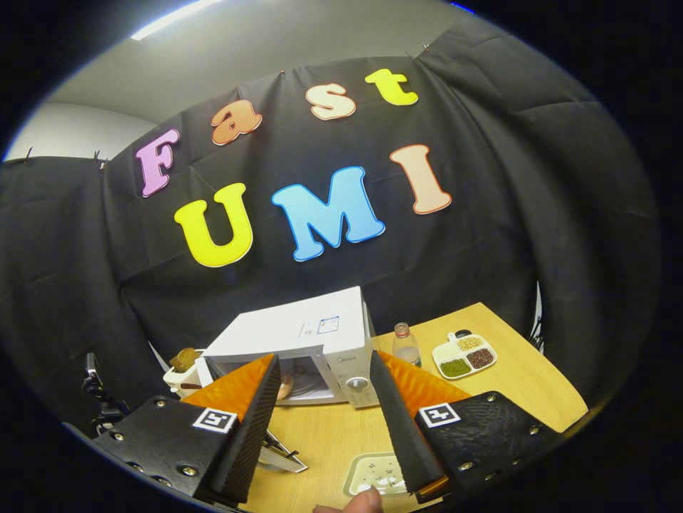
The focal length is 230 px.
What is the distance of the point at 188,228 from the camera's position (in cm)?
76.4

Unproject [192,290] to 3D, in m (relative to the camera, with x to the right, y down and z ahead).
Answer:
(-0.604, 0.144, 0.807)

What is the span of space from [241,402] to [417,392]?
8.0cm

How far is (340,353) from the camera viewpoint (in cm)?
38.5

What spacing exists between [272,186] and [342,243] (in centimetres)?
32.8

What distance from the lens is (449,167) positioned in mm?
739

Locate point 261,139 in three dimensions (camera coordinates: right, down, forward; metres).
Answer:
(-0.268, -0.488, 0.714)

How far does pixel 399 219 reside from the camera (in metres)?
0.779

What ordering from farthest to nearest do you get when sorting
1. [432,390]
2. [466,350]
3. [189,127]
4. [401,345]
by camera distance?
[189,127], [466,350], [401,345], [432,390]

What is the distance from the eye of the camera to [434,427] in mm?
53

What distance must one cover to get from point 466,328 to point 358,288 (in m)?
0.380

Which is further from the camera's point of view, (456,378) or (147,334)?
(147,334)

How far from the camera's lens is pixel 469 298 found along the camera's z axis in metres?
0.824

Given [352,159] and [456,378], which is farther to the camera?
[352,159]

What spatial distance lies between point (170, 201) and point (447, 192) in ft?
3.471

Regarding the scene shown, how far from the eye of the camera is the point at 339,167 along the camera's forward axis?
0.744 m

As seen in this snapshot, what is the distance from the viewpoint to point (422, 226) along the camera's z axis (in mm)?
781

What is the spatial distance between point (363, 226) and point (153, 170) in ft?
3.070

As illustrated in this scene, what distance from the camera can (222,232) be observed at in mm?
777

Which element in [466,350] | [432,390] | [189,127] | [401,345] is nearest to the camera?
[432,390]

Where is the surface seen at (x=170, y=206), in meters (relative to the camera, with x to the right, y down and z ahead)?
(-0.677, -0.254, 0.745)

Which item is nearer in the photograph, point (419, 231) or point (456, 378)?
point (456, 378)

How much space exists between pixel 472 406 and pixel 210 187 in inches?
36.86
